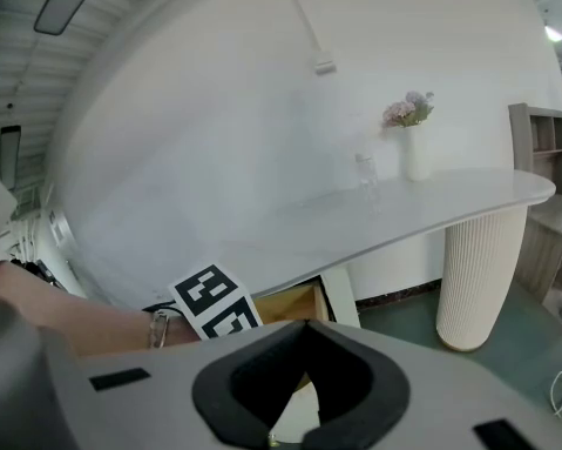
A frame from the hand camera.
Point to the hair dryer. I don't see the hair dryer anywhere in the frame.
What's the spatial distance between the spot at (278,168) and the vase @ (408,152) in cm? 56cm
